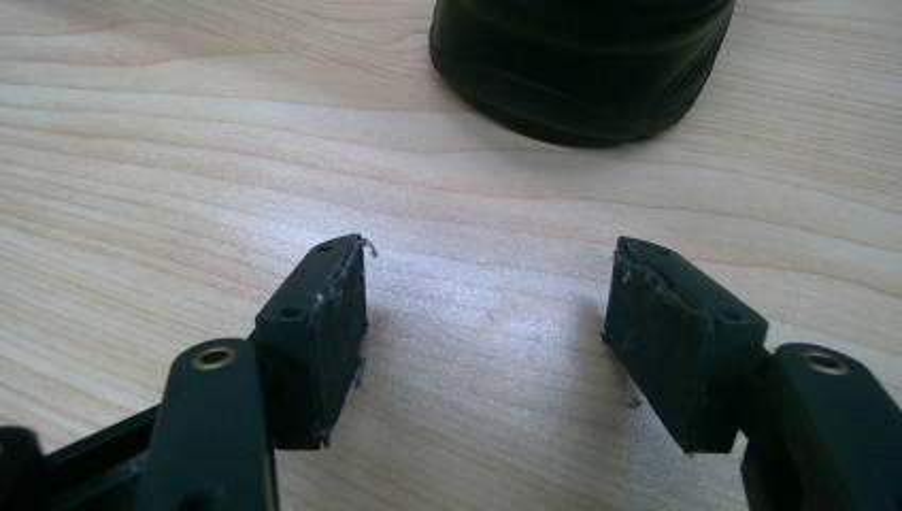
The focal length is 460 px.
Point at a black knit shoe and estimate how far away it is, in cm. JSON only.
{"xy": [588, 69], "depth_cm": 11.6}
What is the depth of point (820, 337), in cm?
10.8
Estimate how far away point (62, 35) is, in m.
0.158
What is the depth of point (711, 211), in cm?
12.5
